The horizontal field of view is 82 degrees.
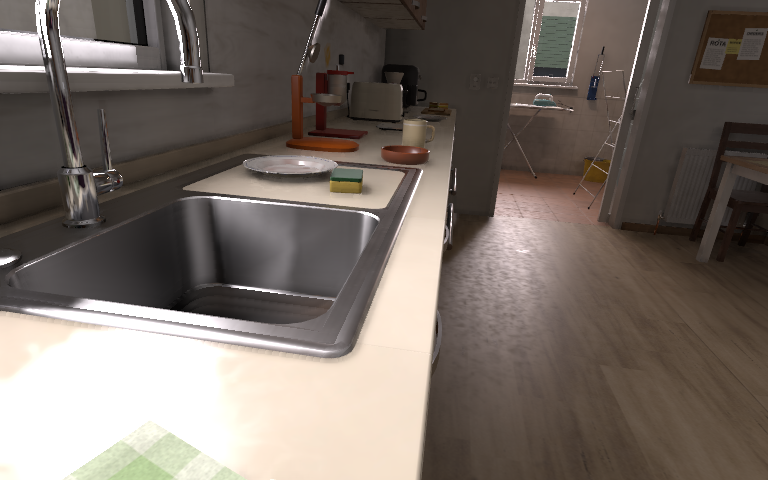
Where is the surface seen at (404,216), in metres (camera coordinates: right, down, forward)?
(0.035, -0.041, 0.765)

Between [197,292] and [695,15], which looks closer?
[197,292]

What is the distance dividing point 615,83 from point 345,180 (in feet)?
19.228

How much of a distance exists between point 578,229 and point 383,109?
230.1 centimetres

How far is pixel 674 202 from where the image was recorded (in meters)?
3.585

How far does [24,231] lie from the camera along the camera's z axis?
596 millimetres

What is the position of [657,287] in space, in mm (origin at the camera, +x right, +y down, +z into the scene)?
(1686, 293, 2732)

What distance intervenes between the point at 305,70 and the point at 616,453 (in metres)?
1.814

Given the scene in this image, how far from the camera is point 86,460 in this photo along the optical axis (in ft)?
0.883

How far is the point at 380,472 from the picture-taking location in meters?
0.273

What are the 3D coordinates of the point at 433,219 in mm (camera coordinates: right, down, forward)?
(86, -36, 768)

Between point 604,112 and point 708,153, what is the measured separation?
250.4 cm

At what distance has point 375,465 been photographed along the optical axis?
0.911 feet

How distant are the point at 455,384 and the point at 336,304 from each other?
56.19 inches

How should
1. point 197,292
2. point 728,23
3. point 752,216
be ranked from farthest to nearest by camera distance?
1. point 752,216
2. point 728,23
3. point 197,292

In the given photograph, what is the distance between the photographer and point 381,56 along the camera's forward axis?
3.509m

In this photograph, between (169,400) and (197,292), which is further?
(197,292)

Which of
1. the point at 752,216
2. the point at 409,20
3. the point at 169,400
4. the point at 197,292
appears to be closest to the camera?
the point at 169,400

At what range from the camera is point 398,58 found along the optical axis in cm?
364.2

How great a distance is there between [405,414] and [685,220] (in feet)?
13.499

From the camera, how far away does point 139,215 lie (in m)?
0.691

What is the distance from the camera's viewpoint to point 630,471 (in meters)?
1.402
